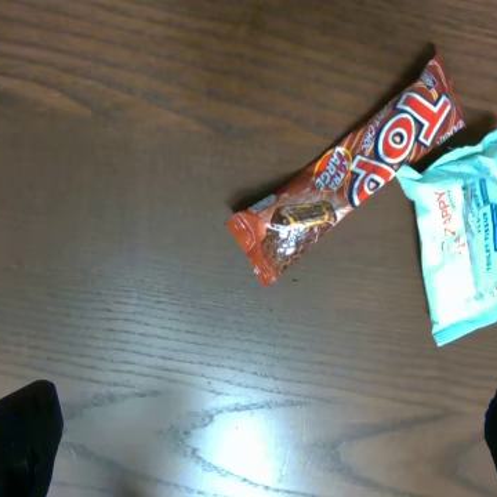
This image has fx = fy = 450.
Distance of the teal packet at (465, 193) from the gripper fingertips? Measure in centimeters. Answer in a sentence.
=> The gap from the gripper tips to the teal packet is around 23.1 cm.
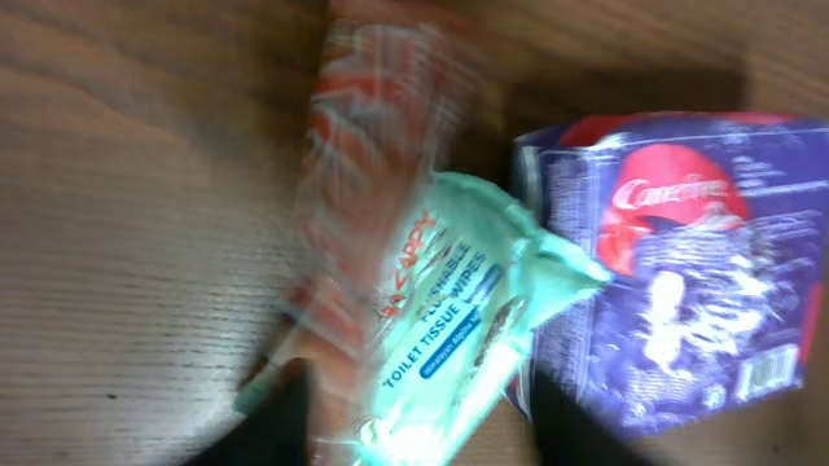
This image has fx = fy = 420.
Distance of the purple pack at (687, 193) from the gripper fingertips? Measure in centimeters. Answer in a sentence.
=> The gap from the gripper tips to the purple pack is around 10.6 cm.
